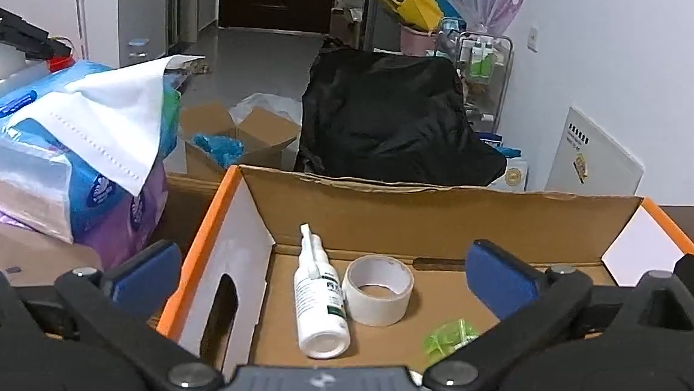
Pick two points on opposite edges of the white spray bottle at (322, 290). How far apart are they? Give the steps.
Physical size ≈ 2.8 cm
Endpoints: (294, 293), (341, 289)
Size in the image = √((341 − 294)² + (293 − 289)²) = 47 px
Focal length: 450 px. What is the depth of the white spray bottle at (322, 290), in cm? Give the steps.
Depth = focal length × physical size / size in the image = 450 × 2.8 / 47 = 26.8 cm
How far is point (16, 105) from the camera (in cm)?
21.8
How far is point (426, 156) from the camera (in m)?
1.317
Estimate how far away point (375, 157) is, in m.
1.348
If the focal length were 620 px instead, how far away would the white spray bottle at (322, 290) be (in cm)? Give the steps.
Depth = focal length × physical size / size in the image = 620 × 2.8 / 47 = 36.9 cm
